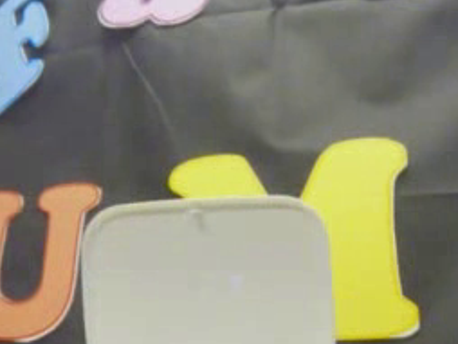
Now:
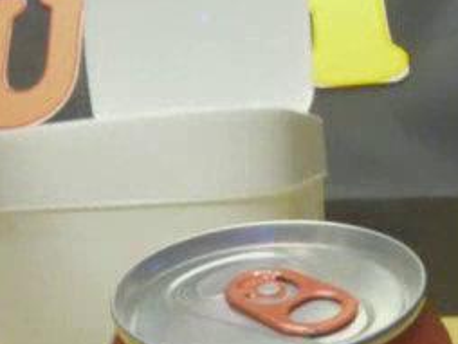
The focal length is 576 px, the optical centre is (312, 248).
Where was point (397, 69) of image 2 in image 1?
[408, 324]
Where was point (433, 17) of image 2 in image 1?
[447, 266]
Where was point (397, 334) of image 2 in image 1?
out of view
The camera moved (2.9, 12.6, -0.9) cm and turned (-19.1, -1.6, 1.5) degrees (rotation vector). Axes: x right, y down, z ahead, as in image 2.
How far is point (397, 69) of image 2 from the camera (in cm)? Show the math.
Same point in image 1: (408, 324)
Lens distortion: too large to triangulate
Depth by eye: about 71.2 cm
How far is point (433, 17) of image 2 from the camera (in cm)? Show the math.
Same point in image 1: (447, 266)
Lens distortion: too large to triangulate
Depth by eye: about 68.6 cm
